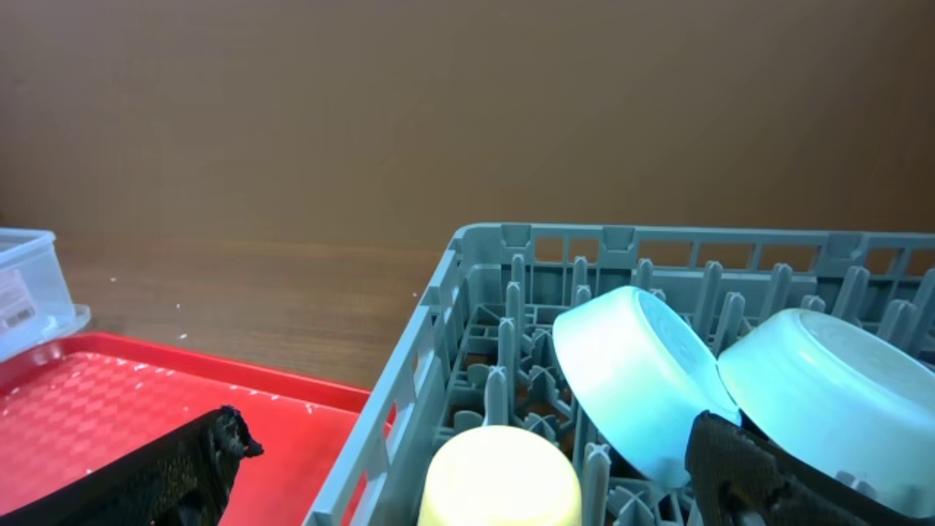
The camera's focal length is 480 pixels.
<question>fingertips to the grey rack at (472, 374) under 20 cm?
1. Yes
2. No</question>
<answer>2</answer>
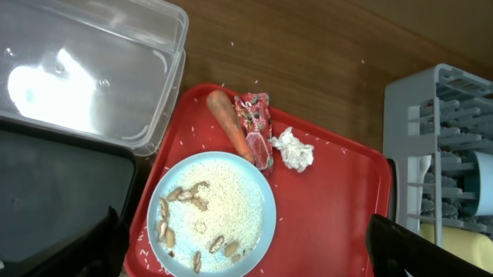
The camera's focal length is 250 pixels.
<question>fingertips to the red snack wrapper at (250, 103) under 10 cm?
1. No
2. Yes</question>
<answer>1</answer>
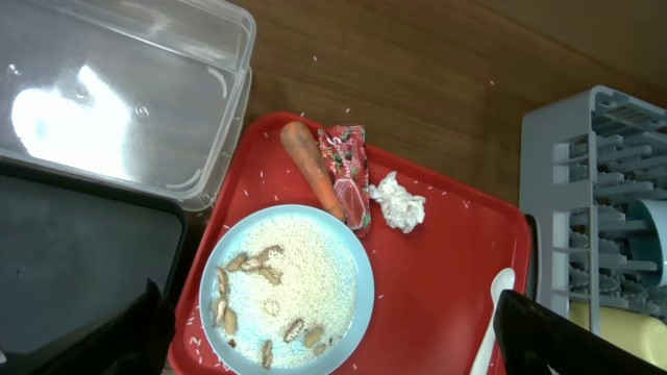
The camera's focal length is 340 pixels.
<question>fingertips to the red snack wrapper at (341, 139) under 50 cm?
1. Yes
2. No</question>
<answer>1</answer>
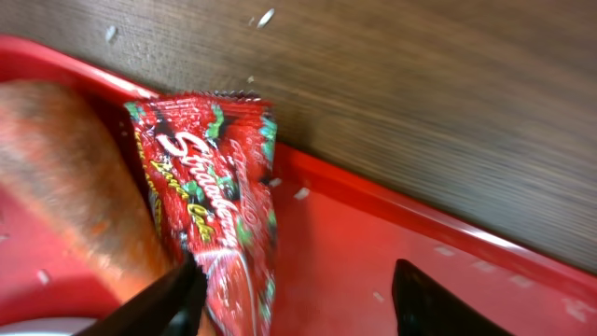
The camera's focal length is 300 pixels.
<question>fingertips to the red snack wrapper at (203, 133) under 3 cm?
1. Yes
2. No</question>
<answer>2</answer>
